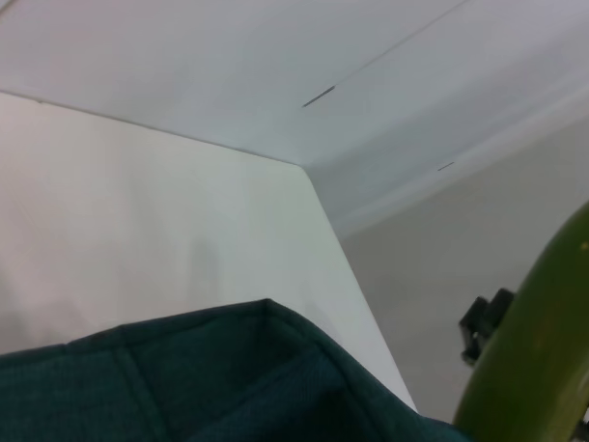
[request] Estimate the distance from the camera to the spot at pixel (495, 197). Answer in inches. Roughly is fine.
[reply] 61 inches
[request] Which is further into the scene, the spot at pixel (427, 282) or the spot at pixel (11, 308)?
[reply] The spot at pixel (427, 282)
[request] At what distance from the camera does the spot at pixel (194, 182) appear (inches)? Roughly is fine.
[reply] 24 inches
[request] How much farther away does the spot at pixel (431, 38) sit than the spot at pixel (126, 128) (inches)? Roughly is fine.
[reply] 4 inches
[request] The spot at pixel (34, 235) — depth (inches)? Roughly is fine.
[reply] 16 inches
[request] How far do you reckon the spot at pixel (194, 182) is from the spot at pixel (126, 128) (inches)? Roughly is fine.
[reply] 4 inches
